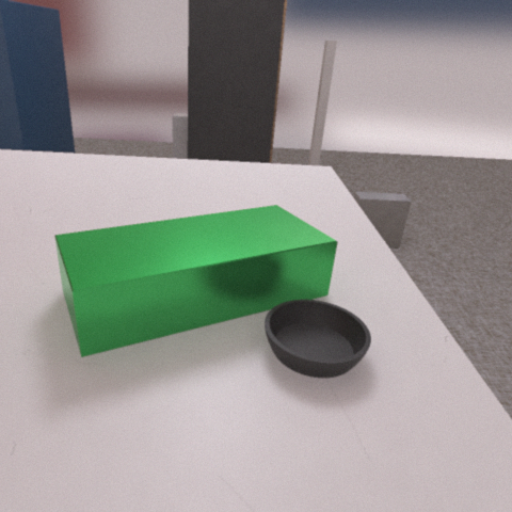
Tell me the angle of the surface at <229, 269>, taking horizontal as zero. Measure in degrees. 90
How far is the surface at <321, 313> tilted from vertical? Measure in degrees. 19
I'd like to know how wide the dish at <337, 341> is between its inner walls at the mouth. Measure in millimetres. 56
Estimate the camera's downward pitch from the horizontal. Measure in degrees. 26
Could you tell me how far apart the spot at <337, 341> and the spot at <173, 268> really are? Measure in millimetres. 110
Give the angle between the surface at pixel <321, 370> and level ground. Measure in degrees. 69
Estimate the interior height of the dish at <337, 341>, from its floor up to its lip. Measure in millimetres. 14
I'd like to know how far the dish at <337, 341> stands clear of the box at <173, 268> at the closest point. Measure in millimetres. 14
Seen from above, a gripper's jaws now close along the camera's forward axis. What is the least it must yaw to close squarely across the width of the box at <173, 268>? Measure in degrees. 30
